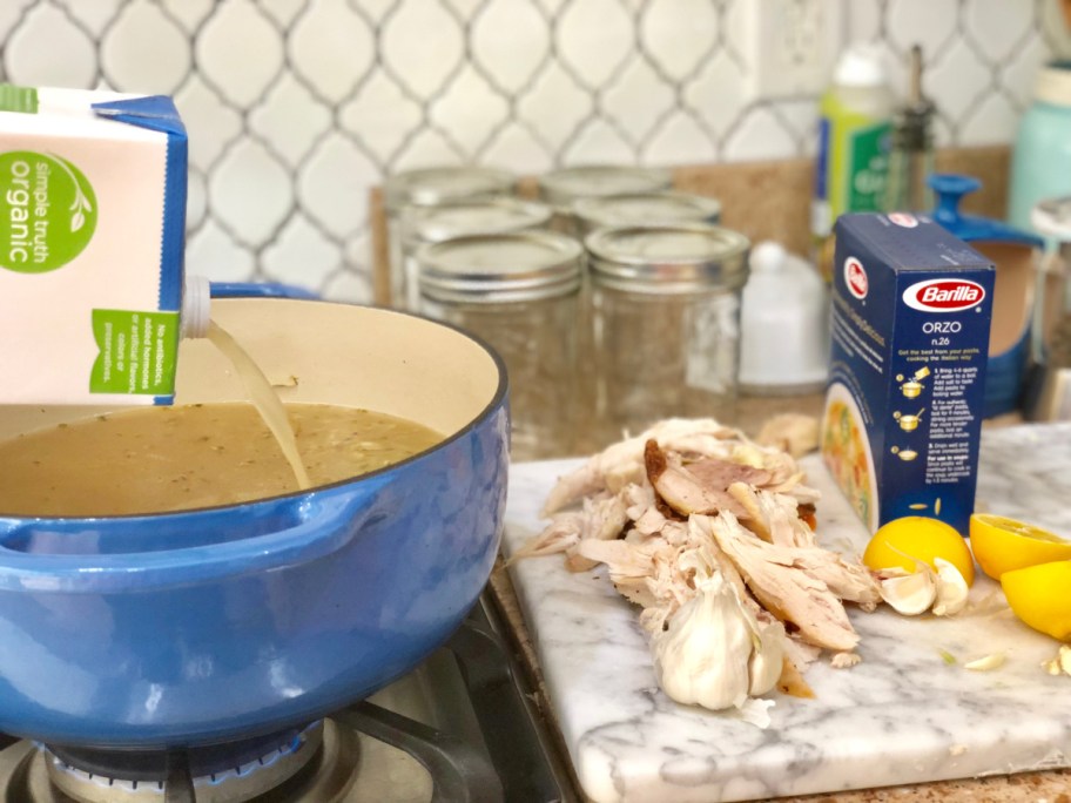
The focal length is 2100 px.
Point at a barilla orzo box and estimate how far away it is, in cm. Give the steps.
Position in the image: (907, 368)
Endpoints: (907, 215), (907, 513)
Size in pixels = 513 - 215 = 298 px
True size ≈ 15.3 cm
Distance = focal length · true size / size in pixels = 2100 · 15.3 / 298 = 107.8 cm
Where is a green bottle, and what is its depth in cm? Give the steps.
Position in the image: (850, 148)
Endpoints: (827, 279), (869, 47)
Size in pixels = √((869 - 827)² + (279 - 47)²) = 236 px
True size ≈ 17.1 cm
Distance = focal length · true size / size in pixels = 2100 · 17.1 / 236 = 152.2 cm
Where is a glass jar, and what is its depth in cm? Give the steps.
Position in the image: (516, 323)
Endpoints: (480, 236), (572, 452)
Size in pixels = √((572 - 480)² + (452 - 236)²) = 235 px
True size ≈ 15.3 cm
Distance = focal length · true size / size in pixels = 2100 · 15.3 / 235 = 136.7 cm
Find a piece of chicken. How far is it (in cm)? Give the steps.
Position in the image: (785, 586)
Endpoints: (695, 517), (854, 648)
Size in pixels = √((854 - 695)² + (648 - 517)²) = 206 px
True size ≈ 9.9 cm
Distance = focal length · true size / size in pixels = 2100 · 9.9 / 206 = 100.9 cm
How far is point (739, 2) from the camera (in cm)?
151.1
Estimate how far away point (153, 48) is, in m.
1.434
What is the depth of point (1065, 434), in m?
1.239
